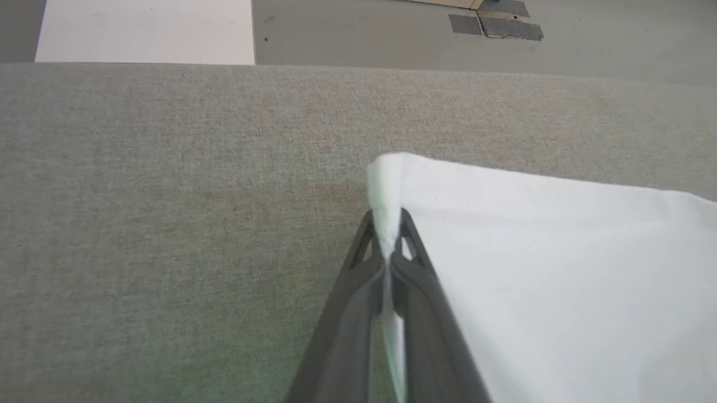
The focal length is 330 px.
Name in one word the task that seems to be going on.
Folding
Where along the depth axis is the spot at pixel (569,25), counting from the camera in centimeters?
around 77.9 cm
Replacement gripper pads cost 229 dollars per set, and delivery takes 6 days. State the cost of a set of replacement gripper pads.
A set of replacement gripper pads costs 229 dollars.
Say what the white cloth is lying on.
A grey fabric-like surface
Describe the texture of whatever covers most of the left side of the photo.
It has a fine, speckled, woven-looking texture.
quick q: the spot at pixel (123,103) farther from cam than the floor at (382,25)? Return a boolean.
false
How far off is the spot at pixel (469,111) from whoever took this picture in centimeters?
around 18.8 cm
